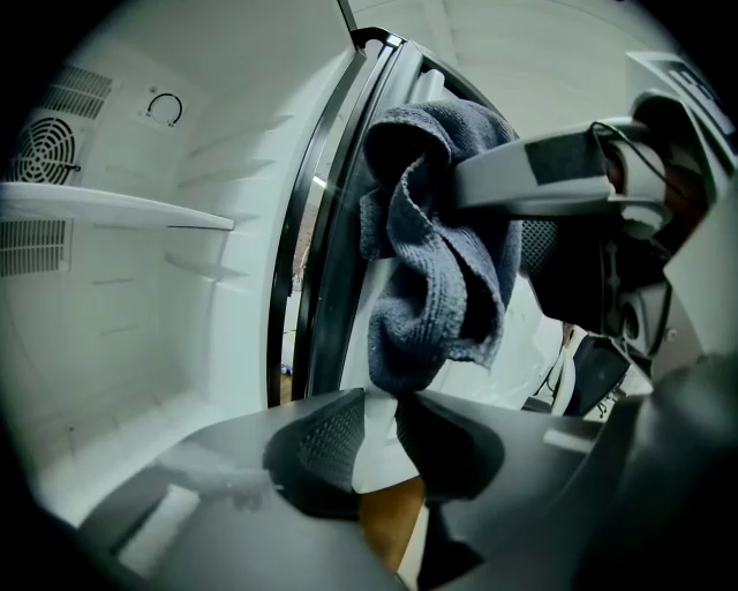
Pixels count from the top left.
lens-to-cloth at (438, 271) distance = 76 mm
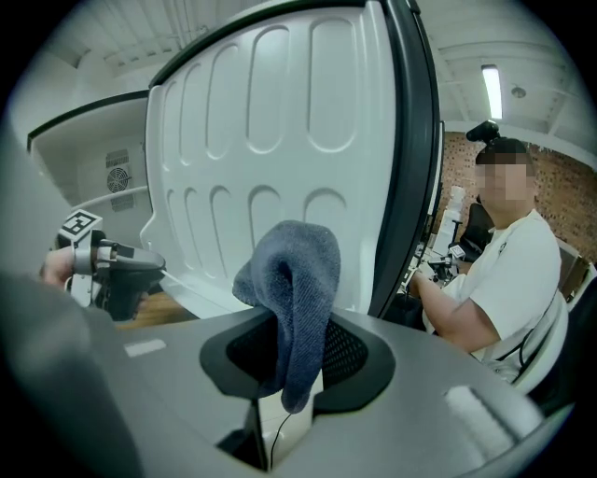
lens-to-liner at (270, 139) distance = 112 mm
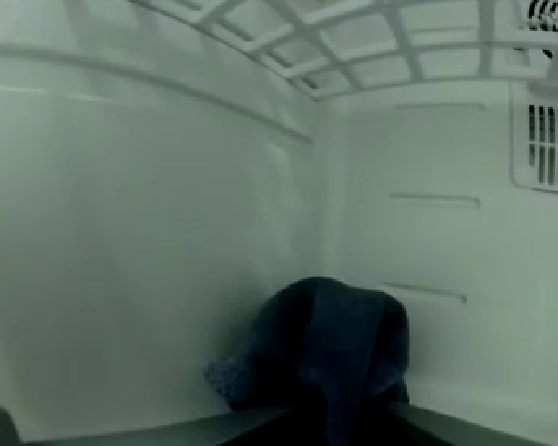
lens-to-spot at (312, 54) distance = 156 mm
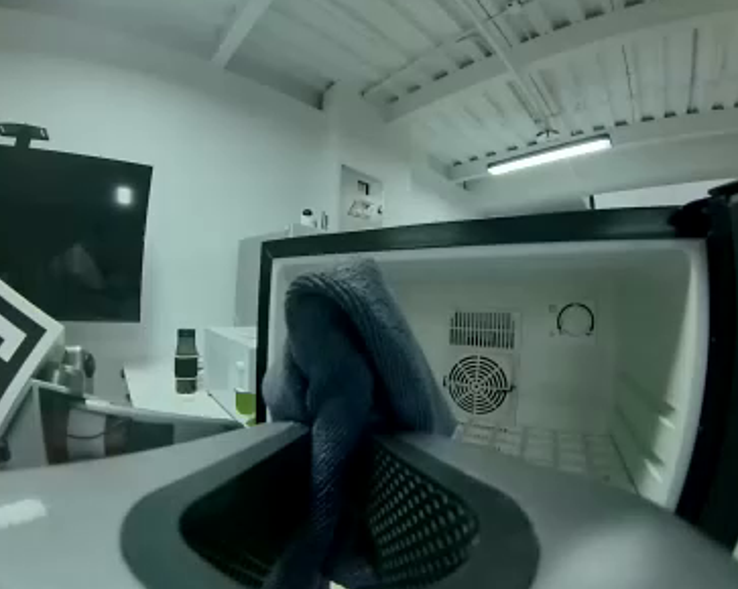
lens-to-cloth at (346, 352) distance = 94 mm
